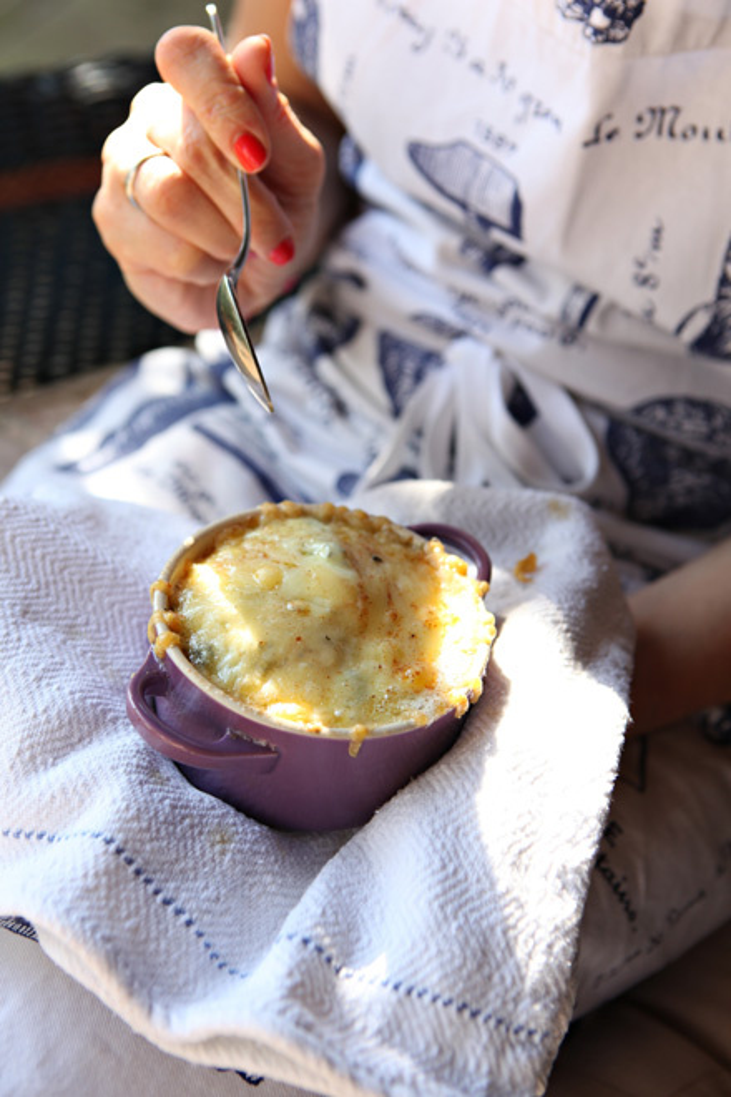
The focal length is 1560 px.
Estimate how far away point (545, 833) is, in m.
0.48
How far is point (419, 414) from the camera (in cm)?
67.8
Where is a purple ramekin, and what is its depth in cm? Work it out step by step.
Pixel: (273, 748)
Edges: (130, 718), (452, 742)
Apparent span = sqrt((452 - 130)^2 + (742 - 718)^2) = 323 px
True span ≈ 9.9 cm
Depth = focal length * true span / apparent span = 1560 * 9.9 / 323 = 47.8 cm
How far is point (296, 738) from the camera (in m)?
0.47
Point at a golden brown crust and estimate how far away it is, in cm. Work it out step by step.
Pixel: (329, 620)
Edges: (153, 587), (489, 647)
Apparent span = sqrt((489 - 153)^2 + (647 - 587)^2) = 341 px
True span ≈ 10.9 cm
Depth = focal length * true span / apparent span = 1560 * 10.9 / 341 = 49.9 cm
